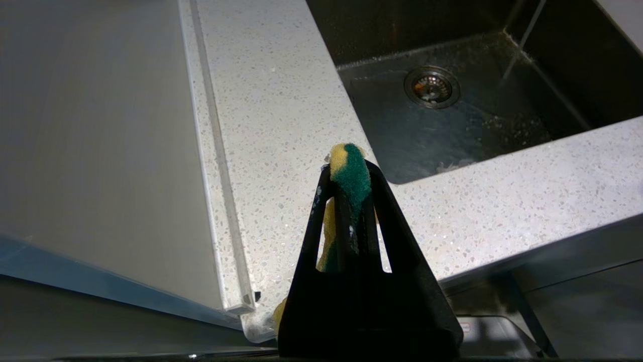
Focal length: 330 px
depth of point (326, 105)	15.3 in
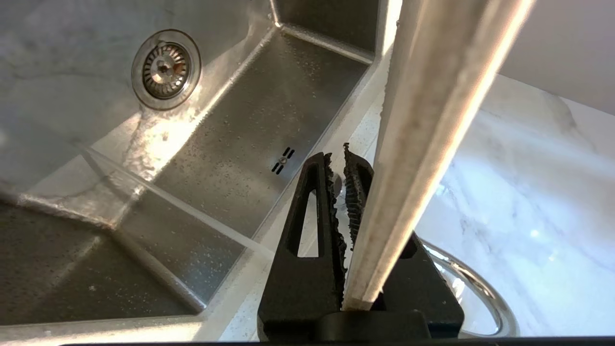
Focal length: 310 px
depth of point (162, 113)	18.2 in
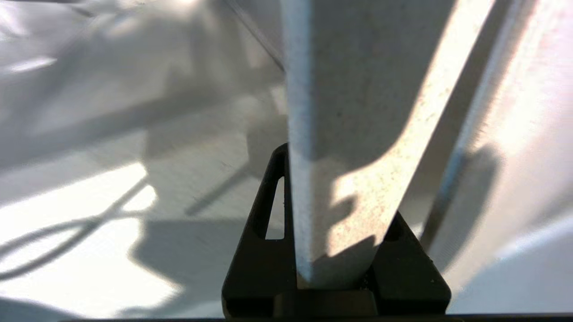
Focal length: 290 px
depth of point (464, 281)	10.4 in
